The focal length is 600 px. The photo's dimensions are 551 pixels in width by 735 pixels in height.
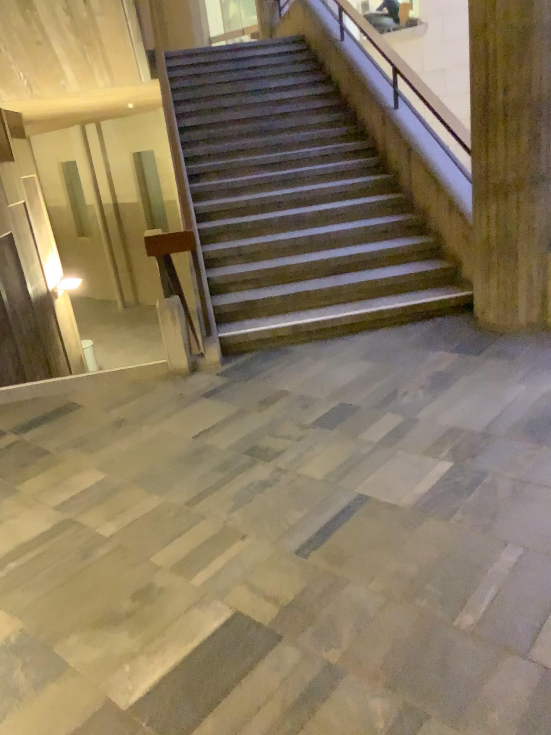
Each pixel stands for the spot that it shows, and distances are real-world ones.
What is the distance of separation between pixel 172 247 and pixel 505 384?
7.28ft

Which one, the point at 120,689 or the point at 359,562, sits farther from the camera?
the point at 359,562

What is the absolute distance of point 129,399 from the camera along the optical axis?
3.86m

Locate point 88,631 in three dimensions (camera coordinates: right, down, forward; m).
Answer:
(-0.60, 0.88, 1.96)

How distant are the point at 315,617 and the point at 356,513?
568 millimetres

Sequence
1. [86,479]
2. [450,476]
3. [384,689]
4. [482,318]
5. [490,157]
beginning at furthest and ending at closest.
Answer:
[482,318], [490,157], [86,479], [450,476], [384,689]

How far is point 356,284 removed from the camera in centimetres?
475

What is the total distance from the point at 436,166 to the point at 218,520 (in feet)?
12.0

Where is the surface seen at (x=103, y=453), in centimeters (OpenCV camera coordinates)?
(-89, 49, 316)

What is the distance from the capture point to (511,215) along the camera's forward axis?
3768mm

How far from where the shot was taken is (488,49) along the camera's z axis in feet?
11.7

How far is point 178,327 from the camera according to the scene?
4.14 m

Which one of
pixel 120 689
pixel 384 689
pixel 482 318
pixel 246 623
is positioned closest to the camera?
pixel 384 689

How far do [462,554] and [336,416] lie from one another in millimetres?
1242

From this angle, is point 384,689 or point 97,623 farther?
point 97,623

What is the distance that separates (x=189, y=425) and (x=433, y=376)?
1.45 metres

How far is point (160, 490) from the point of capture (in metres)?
2.73

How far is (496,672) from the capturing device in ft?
5.34

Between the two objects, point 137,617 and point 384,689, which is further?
point 137,617

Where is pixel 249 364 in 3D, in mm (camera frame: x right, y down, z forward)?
(-169, 36, 4168)

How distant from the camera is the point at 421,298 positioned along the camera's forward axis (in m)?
4.58

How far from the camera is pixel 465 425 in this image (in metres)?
2.94

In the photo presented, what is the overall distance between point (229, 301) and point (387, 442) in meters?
2.18
